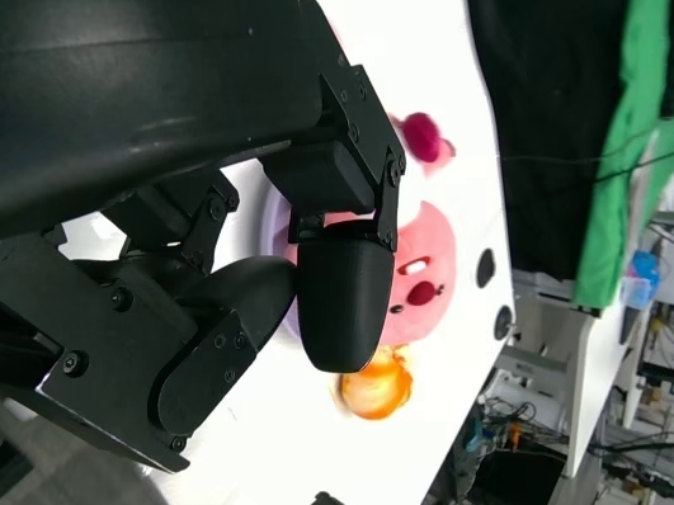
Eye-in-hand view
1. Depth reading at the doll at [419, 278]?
14.1 in
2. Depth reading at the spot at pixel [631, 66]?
30.7 in
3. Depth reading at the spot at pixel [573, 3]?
29.5 in
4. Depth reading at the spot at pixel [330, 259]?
5.1 in
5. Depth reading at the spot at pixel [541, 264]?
42.0 in
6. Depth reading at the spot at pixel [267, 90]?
3.4 in
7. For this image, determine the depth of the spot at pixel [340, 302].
4.9 in
